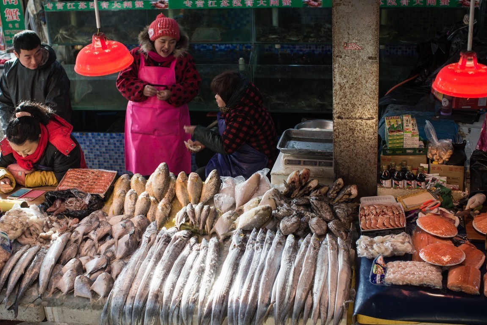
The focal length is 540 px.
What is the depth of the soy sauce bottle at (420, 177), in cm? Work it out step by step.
Edge pixels: (419, 166), (421, 188)
Actual size ≈ 16.7 cm
Size in the image = √((421 − 419)² + (188 − 166)²) = 22 px
Depth = focal length × actual size ÷ size in the image = 540 × 16.7 ÷ 22 = 409.9 cm
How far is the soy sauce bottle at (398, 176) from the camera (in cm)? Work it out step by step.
Edge pixels: (398, 165), (398, 188)
Actual size ≈ 17.3 cm
Size in the image = 188 − 165 = 23 px
Depth = focal length × actual size ÷ size in the image = 540 × 17.3 ÷ 23 = 406.2 cm
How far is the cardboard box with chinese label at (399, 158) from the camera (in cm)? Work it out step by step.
Edge pixels: (380, 161), (427, 161)
Actual size ≈ 36.3 cm
Size in the image = 427 − 380 = 47 px
Depth = focal length × actual size ÷ size in the image = 540 × 36.3 ÷ 47 = 417.1 cm
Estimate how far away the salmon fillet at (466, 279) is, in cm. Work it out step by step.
Edge pixels: (447, 280), (480, 279)
Actual size ≈ 18.8 cm
Size in the image = √((480 − 447)² + (280 − 279)²) = 33 px
Depth = focal length × actual size ÷ size in the image = 540 × 18.8 ÷ 33 = 307.6 cm
